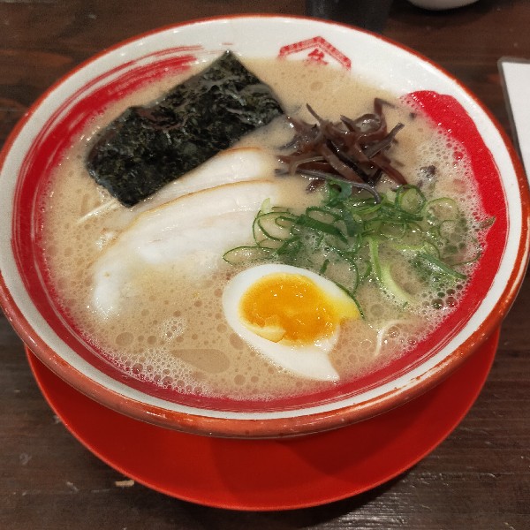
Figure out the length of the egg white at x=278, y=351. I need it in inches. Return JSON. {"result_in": 2.1}
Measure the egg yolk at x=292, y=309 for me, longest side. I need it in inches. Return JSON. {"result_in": 1.8}
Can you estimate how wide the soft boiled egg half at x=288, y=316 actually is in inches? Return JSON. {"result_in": 1.8}
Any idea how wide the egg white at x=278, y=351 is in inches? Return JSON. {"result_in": 1.5}
